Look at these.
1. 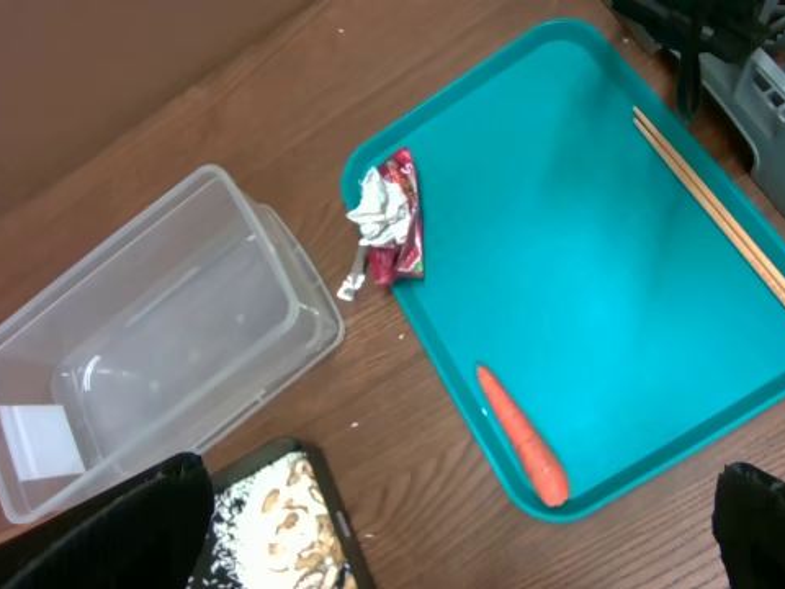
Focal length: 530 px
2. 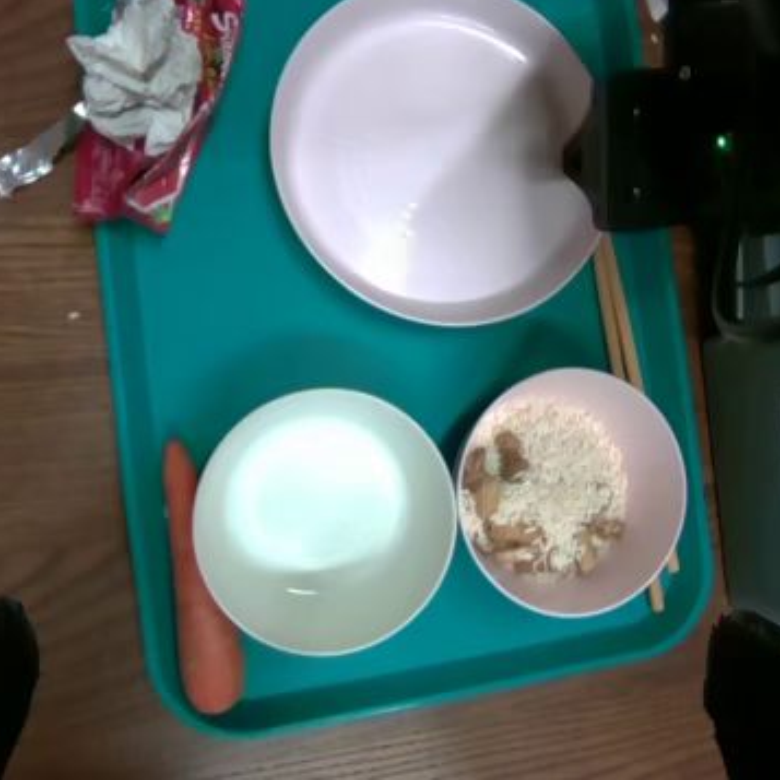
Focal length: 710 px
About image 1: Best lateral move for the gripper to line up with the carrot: right.
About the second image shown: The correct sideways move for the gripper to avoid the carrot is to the right.
